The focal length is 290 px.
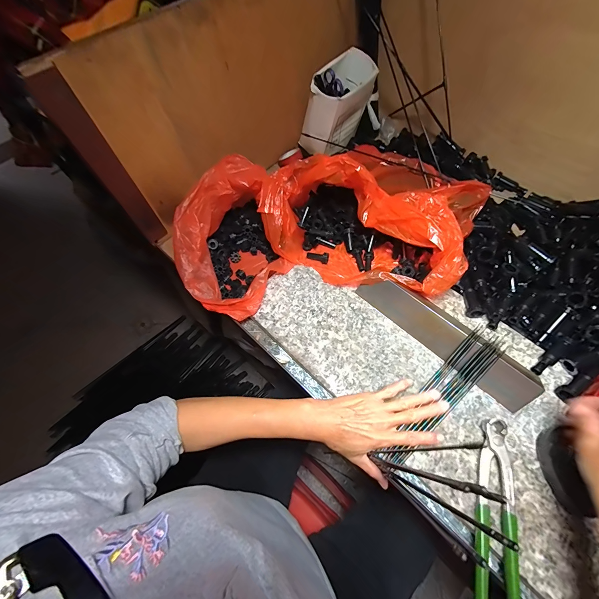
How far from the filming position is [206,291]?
1.578 feet

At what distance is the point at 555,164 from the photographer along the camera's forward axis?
529 millimetres

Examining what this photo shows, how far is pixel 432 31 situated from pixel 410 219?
0.402 meters

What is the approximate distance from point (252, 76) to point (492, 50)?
42.3 cm

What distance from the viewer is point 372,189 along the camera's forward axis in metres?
0.435

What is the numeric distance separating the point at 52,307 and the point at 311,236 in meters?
1.611

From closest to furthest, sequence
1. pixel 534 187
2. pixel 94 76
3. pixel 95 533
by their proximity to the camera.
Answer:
pixel 95 533, pixel 94 76, pixel 534 187

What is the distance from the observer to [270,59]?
51.0cm

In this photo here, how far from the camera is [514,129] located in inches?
21.42

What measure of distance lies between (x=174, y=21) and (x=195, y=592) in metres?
0.587

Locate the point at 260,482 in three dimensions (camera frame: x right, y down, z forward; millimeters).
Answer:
(-75, 356, 559)

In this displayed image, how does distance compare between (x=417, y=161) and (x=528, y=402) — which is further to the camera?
(x=417, y=161)

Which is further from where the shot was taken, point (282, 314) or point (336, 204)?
point (336, 204)

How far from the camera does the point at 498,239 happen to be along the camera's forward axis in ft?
1.606

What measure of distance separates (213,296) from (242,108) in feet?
1.165

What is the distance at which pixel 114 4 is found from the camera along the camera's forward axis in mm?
482

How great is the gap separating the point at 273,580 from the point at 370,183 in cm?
46.4

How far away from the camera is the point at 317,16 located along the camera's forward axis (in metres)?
0.517

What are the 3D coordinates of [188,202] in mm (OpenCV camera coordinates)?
(-181, -159, 469)

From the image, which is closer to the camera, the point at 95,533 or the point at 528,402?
the point at 95,533

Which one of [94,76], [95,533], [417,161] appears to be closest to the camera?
[95,533]

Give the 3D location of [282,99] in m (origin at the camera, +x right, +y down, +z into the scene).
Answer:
(-0.034, -0.406, 0.584)

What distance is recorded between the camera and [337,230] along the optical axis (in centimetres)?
50.6
